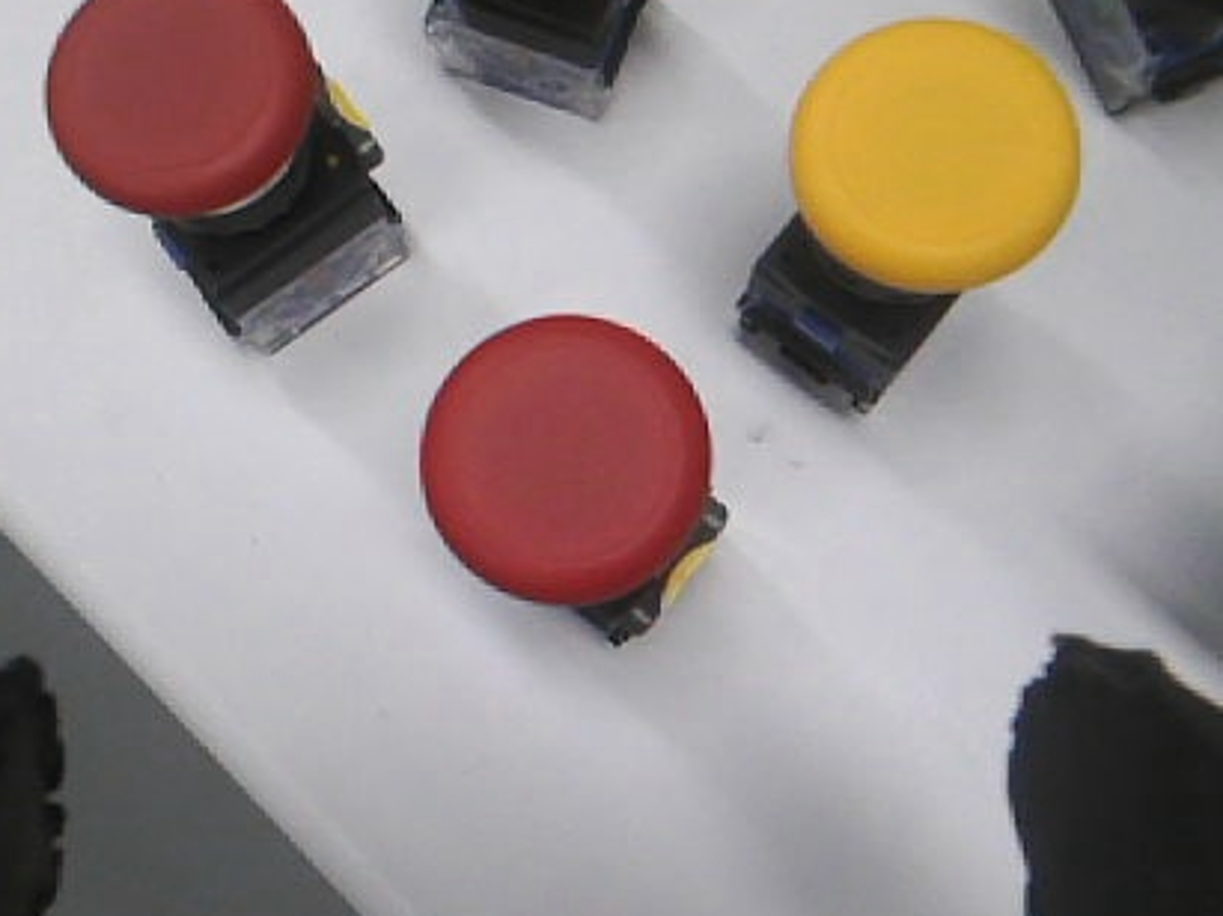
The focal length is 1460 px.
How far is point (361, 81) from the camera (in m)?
0.282
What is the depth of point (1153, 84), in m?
0.254
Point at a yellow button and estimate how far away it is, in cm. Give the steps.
Pixel: (932, 135)
Endpoints: (790, 156), (1078, 156)
Span in the image = 1078 − 790 = 288 px
True span ≈ 3.7 cm
Distance = focal length × true span / span in the image = 1460 × 3.7 / 288 = 18.8 cm
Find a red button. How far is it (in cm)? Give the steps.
Pixel: (569, 438)
Endpoints: (502, 587), (630, 332)
Span in the image = √((630 − 502)² + (587 − 332)²) = 285 px
True span ≈ 3.7 cm
Distance = focal length × true span / span in the image = 1460 × 3.7 / 285 = 19.0 cm
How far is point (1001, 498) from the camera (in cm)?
25.5
